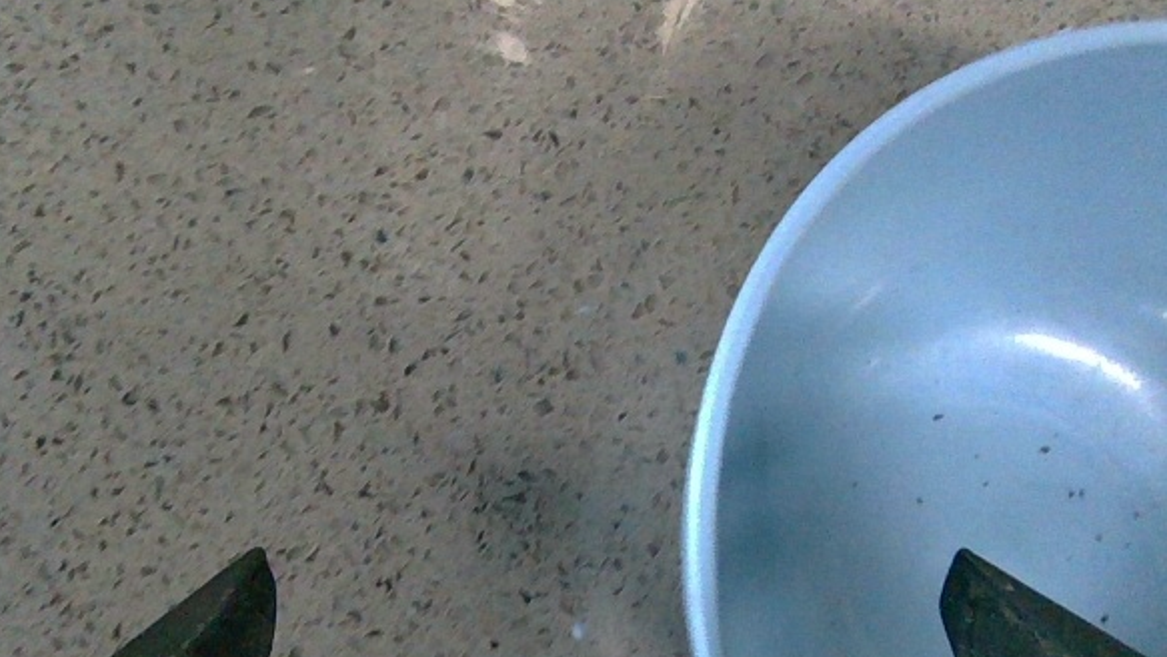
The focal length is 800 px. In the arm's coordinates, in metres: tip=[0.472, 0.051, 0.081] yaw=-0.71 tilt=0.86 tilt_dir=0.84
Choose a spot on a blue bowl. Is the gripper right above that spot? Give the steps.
Blue bowl: at (945, 499)
Going straight down, the gripper lands at: (566, 607)
Error right in the picture ≈ 0.069 m
Error up in the picture ≈ 0.020 m
Picture right, in the arm's axes = (cos(yaw), sin(yaw)) = (cos(-0.71), sin(-0.71)) = (0.758, -0.652)
Picture up, in the arm's axes = (-sin(yaw), cos(yaw)) = (0.652, 0.758)
Move = error right · picture right + error up · picture up = 0.069 · (0.758, -0.652) + 0.020 · (0.652, 0.758) = (0.065, -0.030) m
Goal = tip + move = (0.472, 0.051) + (0.065, -0.030) = (0.537, 0.021) m
Distance to move = √(0.065² + (-0.030)²) = 0.072 m
Lined up (within 0.02 m)? 0.072 ≥ 0.02, so no
